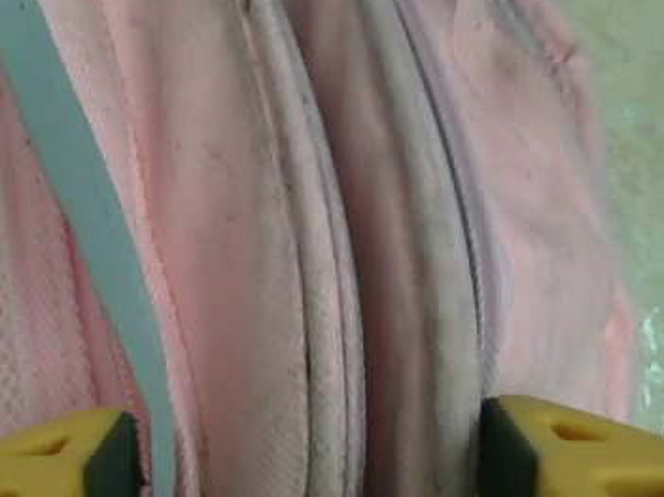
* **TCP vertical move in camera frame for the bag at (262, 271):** Up
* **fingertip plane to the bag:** 0.01m
